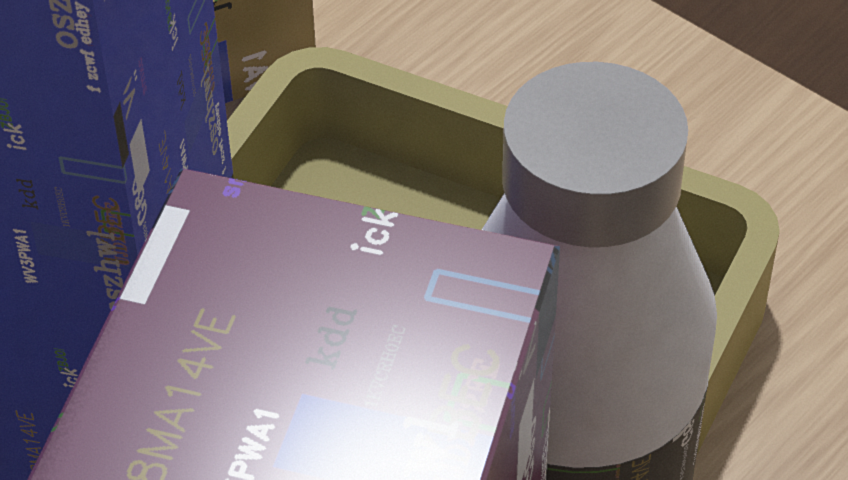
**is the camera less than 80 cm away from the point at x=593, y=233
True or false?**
True.

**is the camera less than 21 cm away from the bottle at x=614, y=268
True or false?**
False.

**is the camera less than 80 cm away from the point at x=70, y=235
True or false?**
True.

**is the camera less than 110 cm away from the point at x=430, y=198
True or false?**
True.

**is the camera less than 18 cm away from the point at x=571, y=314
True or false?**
False.

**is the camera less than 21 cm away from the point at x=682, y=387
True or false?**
False.

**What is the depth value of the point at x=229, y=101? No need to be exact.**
55 cm.

